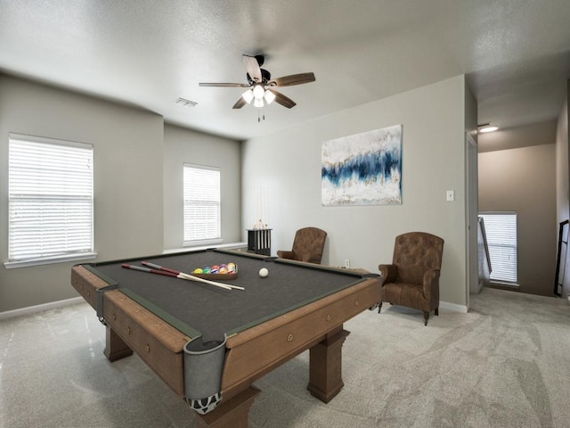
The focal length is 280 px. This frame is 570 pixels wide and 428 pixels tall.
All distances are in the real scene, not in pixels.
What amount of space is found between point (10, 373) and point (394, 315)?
3.51 meters

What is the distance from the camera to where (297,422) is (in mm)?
1581

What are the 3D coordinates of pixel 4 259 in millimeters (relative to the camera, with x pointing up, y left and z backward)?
(-526, 3221, -3186)

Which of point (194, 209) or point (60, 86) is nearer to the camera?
point (60, 86)

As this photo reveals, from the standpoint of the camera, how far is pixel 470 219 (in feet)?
12.5

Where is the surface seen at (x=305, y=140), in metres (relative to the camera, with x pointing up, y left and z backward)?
(1.28, -0.36, -4.83)

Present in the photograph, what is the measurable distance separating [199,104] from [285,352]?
3849mm

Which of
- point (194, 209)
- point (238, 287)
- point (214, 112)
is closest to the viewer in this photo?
point (238, 287)

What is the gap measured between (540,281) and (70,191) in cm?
825

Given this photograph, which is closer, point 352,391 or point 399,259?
point 352,391

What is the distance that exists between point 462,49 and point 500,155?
446 cm

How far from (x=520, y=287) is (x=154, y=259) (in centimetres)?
696

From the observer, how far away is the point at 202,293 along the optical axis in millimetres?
1551

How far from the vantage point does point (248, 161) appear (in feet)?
19.5

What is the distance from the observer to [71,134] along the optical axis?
363 cm

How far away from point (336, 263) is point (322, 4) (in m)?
3.32

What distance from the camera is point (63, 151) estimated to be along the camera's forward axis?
3588 mm

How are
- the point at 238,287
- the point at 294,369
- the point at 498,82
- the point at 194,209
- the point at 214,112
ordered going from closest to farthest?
the point at 238,287 < the point at 294,369 < the point at 498,82 < the point at 214,112 < the point at 194,209

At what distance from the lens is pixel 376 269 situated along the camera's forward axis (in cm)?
391

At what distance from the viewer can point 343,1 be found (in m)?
2.07

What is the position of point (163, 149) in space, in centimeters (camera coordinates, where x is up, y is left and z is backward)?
(108, 203, -465)

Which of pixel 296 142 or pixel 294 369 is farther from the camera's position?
pixel 296 142

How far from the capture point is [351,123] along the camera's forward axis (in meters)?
4.20
